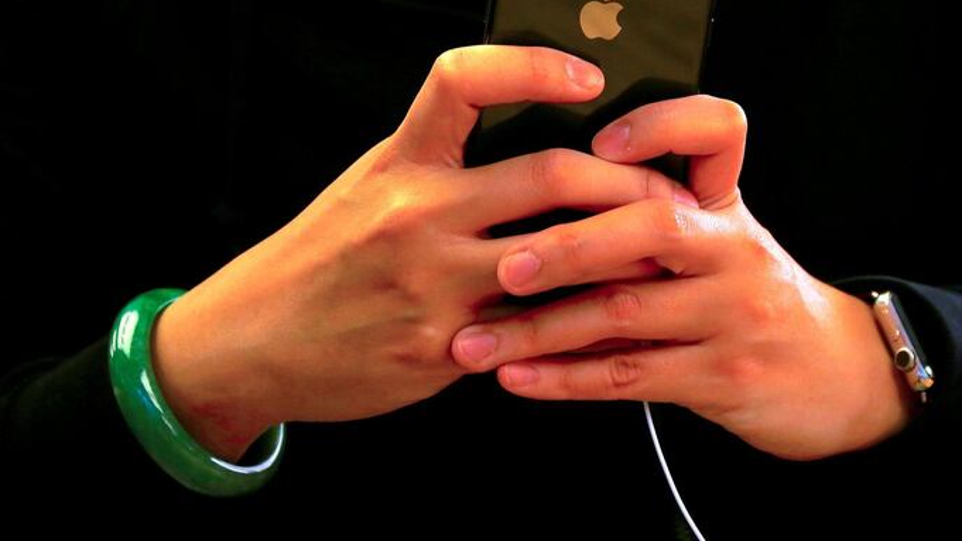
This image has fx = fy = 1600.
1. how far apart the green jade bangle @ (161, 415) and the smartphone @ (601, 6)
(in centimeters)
22.0 centimeters
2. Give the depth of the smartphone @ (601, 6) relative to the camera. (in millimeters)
498 millimeters
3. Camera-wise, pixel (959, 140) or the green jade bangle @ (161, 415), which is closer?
The green jade bangle @ (161, 415)
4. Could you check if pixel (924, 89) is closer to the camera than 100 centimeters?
Yes
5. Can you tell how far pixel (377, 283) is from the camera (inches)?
20.3 inches
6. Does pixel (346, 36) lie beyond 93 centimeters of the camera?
No
